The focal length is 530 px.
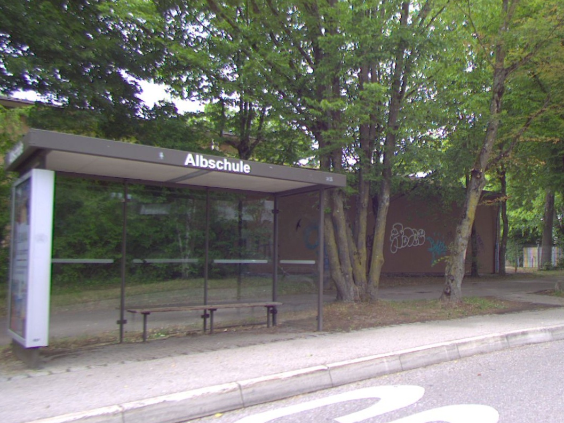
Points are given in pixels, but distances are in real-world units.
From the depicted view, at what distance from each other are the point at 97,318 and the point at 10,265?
4420mm

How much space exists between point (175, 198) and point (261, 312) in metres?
6.30

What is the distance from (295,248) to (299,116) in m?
10.2

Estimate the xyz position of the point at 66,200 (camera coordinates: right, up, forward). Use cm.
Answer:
(-495, 22, 1309)

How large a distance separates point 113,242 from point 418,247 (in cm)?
1296

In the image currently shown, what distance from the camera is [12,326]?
359 inches

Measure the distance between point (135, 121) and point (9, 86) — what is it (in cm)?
334

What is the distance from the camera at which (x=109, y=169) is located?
24.9 feet

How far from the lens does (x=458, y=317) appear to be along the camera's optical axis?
359 inches

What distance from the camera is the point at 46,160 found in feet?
23.2

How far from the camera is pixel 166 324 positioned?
29.4 feet

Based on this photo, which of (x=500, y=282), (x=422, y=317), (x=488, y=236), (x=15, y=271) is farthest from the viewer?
(x=488, y=236)

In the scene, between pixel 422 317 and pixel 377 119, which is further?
pixel 377 119

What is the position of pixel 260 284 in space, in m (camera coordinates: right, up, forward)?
(-0.58, -1.98, 15.12)

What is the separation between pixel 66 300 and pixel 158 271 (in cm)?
303

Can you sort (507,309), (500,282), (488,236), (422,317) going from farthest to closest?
(488,236) > (500,282) > (507,309) > (422,317)

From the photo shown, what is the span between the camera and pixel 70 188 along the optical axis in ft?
42.5

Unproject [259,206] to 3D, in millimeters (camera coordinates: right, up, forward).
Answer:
(-624, 144, 15829)

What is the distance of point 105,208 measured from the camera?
13.5 m

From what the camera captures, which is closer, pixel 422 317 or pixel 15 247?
pixel 422 317

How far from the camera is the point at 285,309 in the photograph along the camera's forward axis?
1037cm

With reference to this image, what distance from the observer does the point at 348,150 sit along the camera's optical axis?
10.4 m

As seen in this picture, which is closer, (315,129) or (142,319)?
(142,319)
